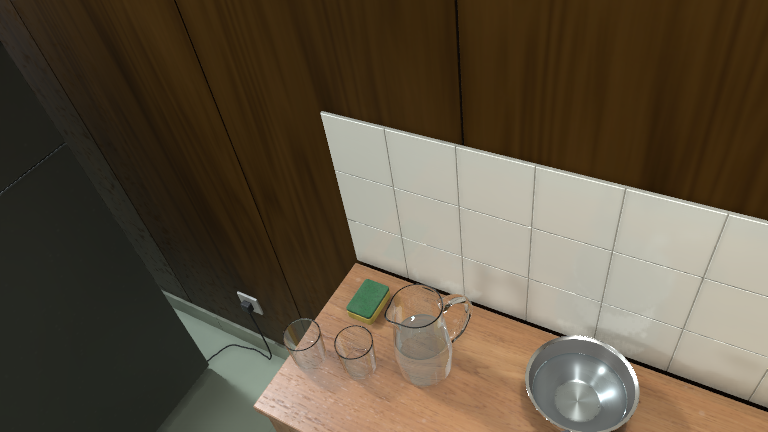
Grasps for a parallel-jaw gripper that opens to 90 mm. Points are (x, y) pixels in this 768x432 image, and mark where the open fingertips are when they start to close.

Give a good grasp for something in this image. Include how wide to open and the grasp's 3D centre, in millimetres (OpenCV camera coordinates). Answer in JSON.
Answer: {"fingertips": [[337, 362], [378, 359]], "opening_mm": 84, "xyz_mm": [-53, 294, 1247]}

